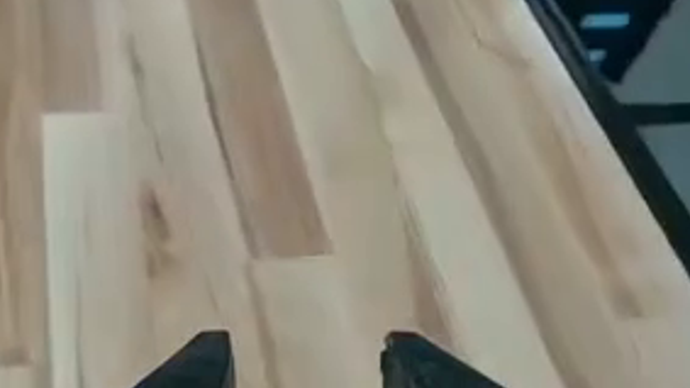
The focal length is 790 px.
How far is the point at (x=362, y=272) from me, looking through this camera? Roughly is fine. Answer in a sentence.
That's 38 centimetres.

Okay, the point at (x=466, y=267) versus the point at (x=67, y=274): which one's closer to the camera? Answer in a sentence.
The point at (x=67, y=274) is in front.

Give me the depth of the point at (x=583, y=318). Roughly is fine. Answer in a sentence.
I'd say 39 centimetres.

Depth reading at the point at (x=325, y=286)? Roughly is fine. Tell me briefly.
Depth: 37 centimetres.

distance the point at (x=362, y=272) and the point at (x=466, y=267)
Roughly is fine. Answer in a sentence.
My estimate is 5 centimetres.

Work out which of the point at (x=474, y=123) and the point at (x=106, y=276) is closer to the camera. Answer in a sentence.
The point at (x=106, y=276) is in front.

